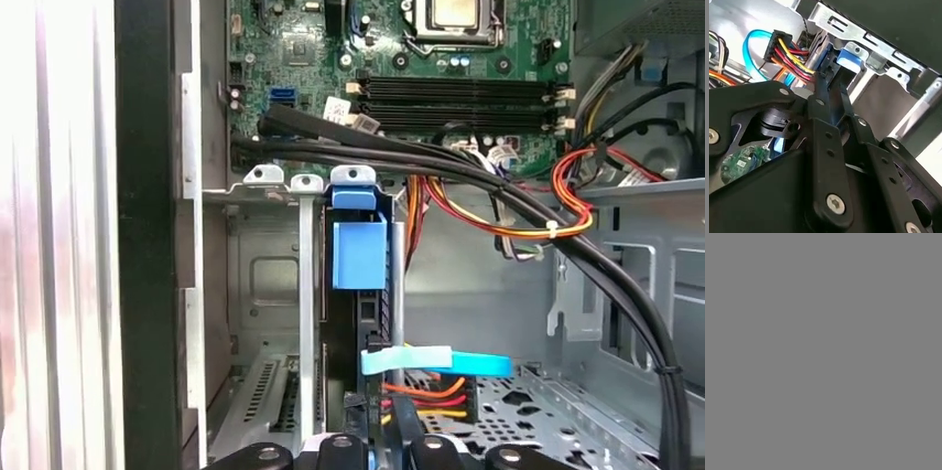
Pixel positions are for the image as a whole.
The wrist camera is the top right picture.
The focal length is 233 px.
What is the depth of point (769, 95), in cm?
10.4
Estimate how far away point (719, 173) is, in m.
0.072
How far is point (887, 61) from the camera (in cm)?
16.3
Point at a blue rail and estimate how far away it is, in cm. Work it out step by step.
Pixel: (851, 57)
Edges: (838, 55), (861, 67)
Size in pixels = √((861 - 838)² + (67 - 55)²) = 26 px
Physical size ≈ 1.8 cm
Distance from the camera = focal length × physical size / size in pixels = 233 × 1.8 / 26 = 16.1 cm
